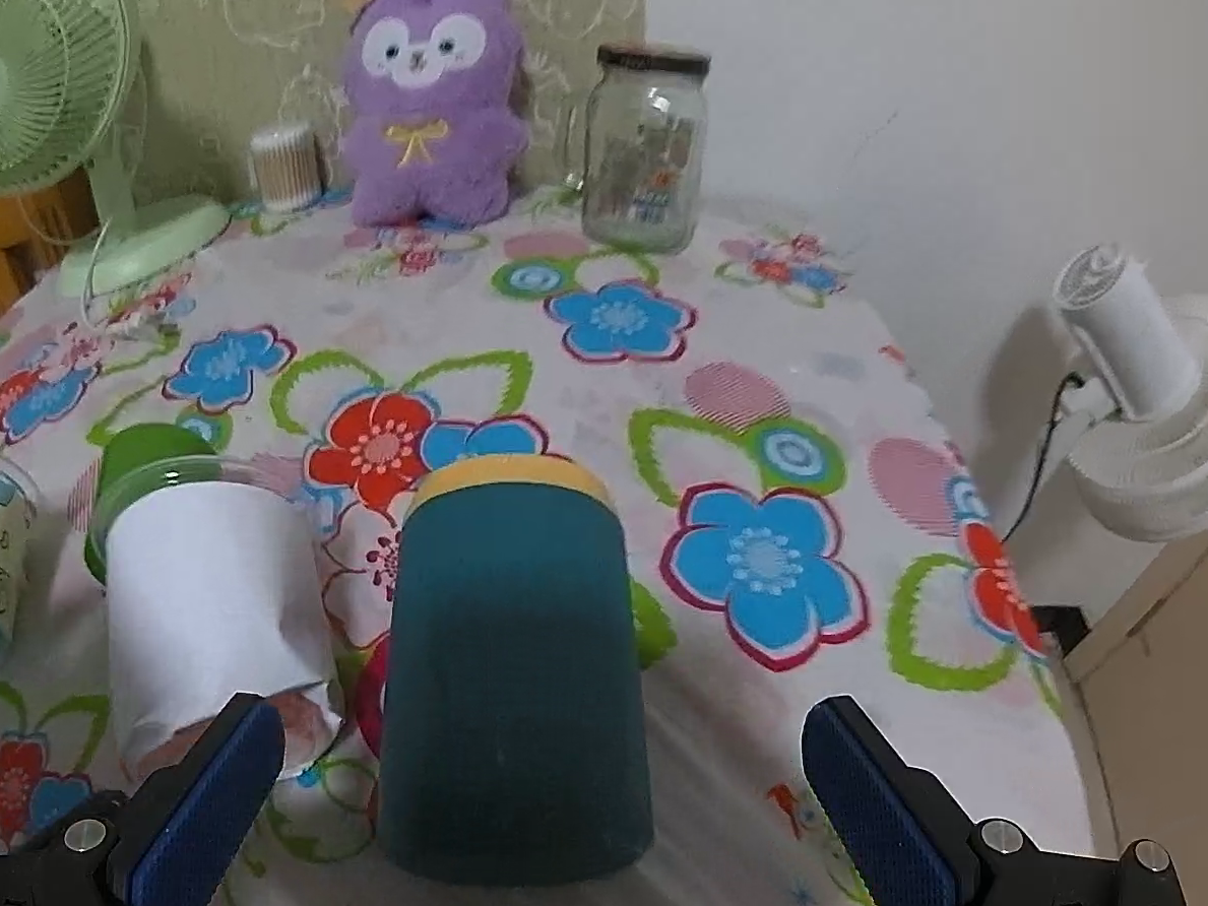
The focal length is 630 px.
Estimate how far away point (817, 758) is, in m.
0.102
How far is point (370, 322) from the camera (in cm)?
32.9
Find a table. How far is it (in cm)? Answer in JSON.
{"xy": [751, 275], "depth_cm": 37.9}
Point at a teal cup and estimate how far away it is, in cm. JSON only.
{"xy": [512, 671], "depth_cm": 13.5}
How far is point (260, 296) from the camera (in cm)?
35.7
